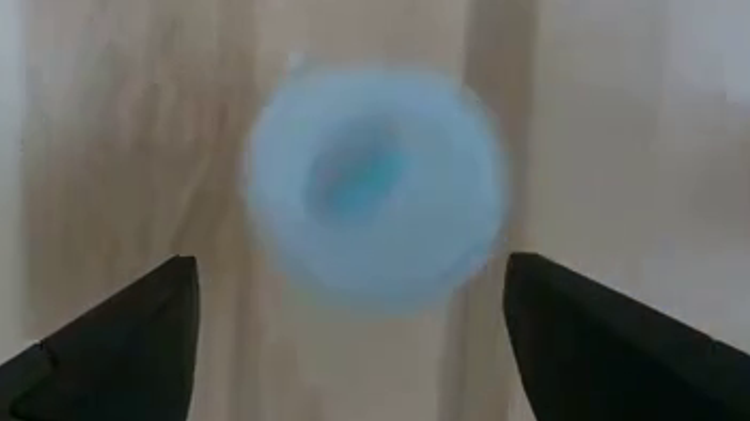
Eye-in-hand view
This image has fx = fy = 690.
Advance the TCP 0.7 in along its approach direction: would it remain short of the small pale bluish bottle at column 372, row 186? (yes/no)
Yes.
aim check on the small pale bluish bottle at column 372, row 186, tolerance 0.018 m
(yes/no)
Yes.
